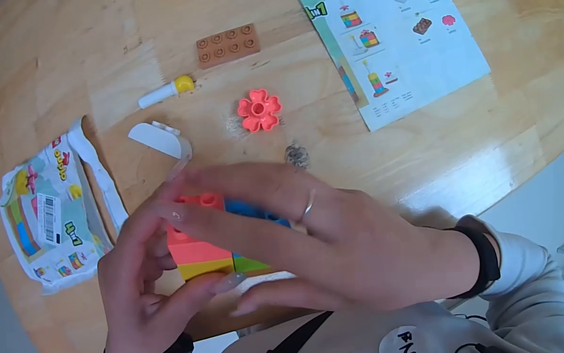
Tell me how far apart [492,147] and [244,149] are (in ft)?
0.920

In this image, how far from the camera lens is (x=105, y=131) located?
0.291 m

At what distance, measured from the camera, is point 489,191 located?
10.85 inches

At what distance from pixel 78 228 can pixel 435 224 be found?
15.82 inches

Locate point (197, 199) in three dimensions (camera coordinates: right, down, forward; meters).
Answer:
(-0.045, 0.012, 0.150)

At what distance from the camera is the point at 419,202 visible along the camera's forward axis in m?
0.277

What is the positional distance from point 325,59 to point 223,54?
0.105m

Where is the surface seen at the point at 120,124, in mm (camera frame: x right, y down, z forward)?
(-184, -54, 289)

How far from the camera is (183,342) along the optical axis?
23.8cm

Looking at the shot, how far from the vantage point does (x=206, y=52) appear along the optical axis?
27.2 cm

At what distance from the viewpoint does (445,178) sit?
275 millimetres

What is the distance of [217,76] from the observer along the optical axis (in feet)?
0.932

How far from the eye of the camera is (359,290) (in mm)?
137

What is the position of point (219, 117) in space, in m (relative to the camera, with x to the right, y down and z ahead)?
(-0.063, -0.058, 0.285)

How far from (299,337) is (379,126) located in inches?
8.41

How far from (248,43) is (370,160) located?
171 millimetres

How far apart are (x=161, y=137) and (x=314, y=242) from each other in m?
0.191

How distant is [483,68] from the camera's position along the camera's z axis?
0.268 meters
